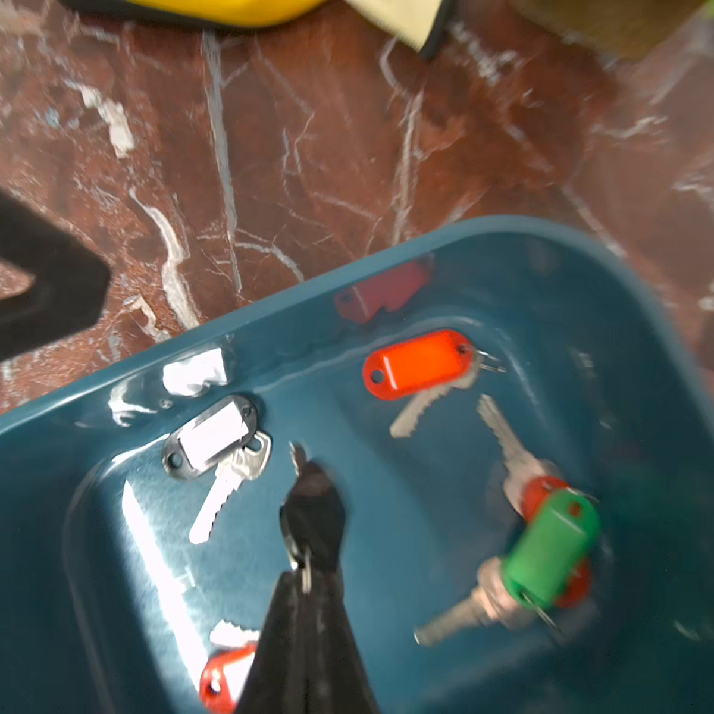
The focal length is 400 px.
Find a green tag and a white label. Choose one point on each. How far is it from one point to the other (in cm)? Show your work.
Green tag: at (560, 536), depth ≈ 16.4 cm
White label: at (222, 429), depth ≈ 17.8 cm
Offset across the image ≈ 14.6 cm
Depth offset = 17.8 - 16.4 = 1.4 cm
Straight-line distance = sqrt(offset across the image^2 + depth offset^2) = sqrt(14.6^2 + 1.4^2) = 14.7 cm
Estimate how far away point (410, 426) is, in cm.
17.9
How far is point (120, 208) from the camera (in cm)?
20.4
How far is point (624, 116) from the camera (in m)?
0.199
